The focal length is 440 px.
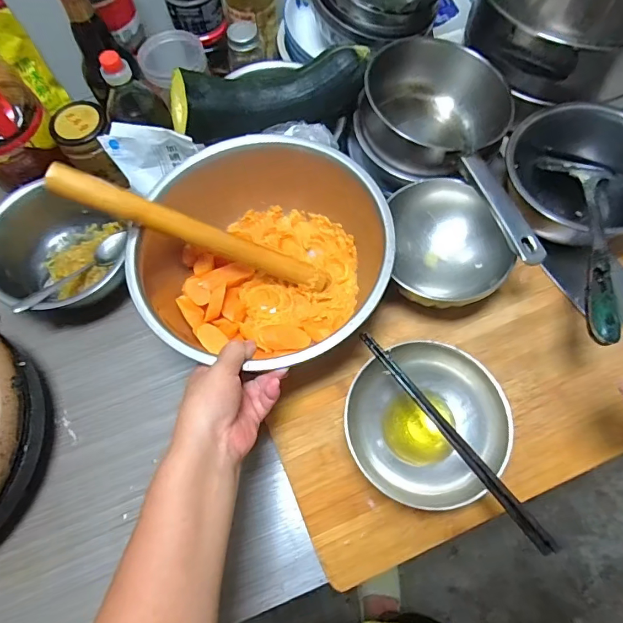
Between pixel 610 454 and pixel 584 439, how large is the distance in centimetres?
2.5

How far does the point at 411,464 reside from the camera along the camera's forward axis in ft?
1.372

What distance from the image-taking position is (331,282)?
532 millimetres

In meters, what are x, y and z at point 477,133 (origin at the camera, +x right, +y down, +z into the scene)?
(0.217, -0.233, 0.578)

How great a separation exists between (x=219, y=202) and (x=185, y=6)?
254 millimetres

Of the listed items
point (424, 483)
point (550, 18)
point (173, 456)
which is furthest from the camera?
point (550, 18)

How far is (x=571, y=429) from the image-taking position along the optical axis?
0.462 m

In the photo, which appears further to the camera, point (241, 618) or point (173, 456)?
point (241, 618)

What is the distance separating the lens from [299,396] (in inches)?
19.32

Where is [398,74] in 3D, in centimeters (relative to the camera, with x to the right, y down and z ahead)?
(10.8, -29.4, 54.8)

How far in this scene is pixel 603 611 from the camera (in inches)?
42.70

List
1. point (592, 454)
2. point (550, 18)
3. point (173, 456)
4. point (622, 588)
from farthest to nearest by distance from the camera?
point (622, 588)
point (550, 18)
point (592, 454)
point (173, 456)

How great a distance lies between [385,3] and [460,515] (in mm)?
589

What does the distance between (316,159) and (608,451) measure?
17.45 inches

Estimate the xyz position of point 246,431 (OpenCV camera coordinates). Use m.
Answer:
(-0.054, 0.099, 0.363)

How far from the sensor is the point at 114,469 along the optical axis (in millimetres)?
510

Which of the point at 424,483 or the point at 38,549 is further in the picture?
the point at 38,549

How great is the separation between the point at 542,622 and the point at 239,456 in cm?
119.8

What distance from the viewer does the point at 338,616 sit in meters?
1.105

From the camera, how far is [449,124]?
0.586m

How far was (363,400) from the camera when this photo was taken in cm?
43.5

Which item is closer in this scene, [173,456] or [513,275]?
[173,456]

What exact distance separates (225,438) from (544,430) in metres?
0.340
